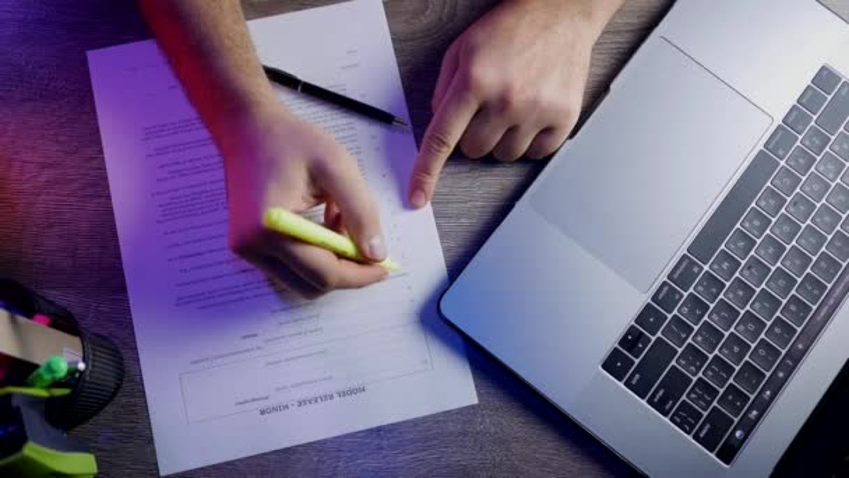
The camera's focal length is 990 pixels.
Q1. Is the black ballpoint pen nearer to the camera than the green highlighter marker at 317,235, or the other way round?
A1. Comparing how far the green highlighter marker at 317,235 and the black ballpoint pen are from the camera, the nearer is the green highlighter marker.

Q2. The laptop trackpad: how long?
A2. Measured along its longest side, the laptop trackpad is about 15.1cm.

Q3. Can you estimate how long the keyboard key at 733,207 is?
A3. At its longest, the keyboard key at 733,207 measures roughly 8.9cm.

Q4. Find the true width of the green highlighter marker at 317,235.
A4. Measured across, the green highlighter marker at 317,235 comes to 1.2cm.

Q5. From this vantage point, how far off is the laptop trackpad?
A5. Seen from the camera, the laptop trackpad lies at a depth of 70.0cm.

